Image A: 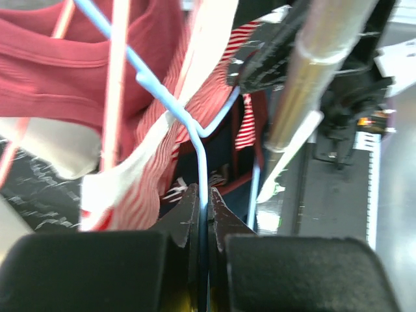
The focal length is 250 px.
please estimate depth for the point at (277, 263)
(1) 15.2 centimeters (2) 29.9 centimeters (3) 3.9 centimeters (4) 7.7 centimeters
(3)
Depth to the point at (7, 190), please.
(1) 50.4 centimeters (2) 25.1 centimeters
(1)
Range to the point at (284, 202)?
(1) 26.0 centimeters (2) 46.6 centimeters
(2)
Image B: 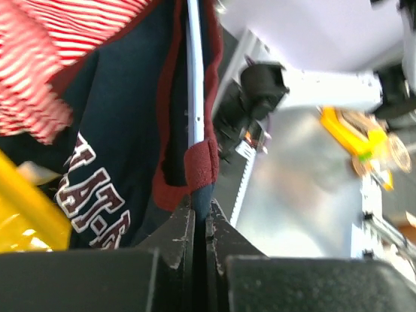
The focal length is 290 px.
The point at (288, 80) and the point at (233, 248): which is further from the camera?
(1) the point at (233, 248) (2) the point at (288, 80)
(2)
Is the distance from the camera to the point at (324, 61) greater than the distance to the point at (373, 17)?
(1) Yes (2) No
(1)
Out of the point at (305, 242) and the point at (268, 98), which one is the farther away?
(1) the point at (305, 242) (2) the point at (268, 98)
(1)
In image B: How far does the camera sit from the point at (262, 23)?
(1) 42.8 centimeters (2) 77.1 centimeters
(2)
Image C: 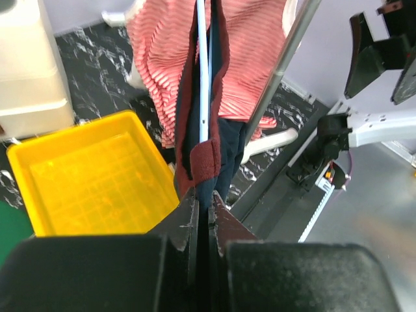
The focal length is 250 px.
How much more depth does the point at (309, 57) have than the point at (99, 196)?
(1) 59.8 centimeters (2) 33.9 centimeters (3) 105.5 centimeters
(2)
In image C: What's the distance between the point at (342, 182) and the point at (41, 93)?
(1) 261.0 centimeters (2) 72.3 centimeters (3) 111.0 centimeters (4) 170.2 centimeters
(2)
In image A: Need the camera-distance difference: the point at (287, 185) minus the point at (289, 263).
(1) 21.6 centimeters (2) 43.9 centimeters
(2)
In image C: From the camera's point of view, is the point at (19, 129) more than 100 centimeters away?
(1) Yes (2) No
(2)
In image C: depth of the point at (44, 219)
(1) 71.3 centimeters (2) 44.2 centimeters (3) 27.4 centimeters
(2)
